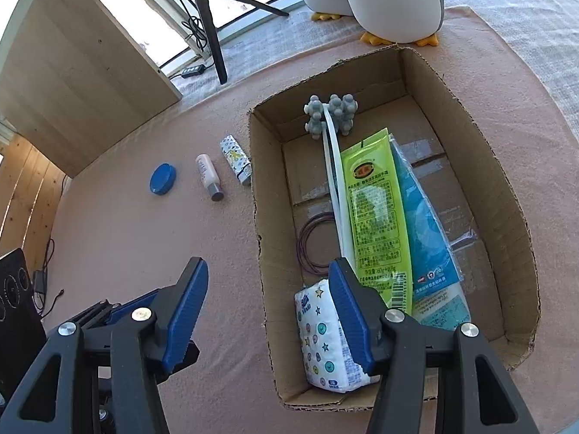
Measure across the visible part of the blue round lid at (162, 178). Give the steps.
True size ≈ 5.2 cm
Edges: (156, 195), (169, 163)
Size in pixels = √((169 - 156)² + (195 - 163)²) = 35 px
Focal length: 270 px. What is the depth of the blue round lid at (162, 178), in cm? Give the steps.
Depth = focal length · true size / size in pixels = 270 · 5.2 / 35 = 40.1 cm
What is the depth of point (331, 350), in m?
0.14
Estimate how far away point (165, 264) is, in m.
0.32
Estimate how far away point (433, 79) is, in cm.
17.1
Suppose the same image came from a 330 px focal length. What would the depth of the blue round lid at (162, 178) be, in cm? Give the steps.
Depth = focal length · true size / size in pixels = 330 · 5.2 / 35 = 49.0 cm
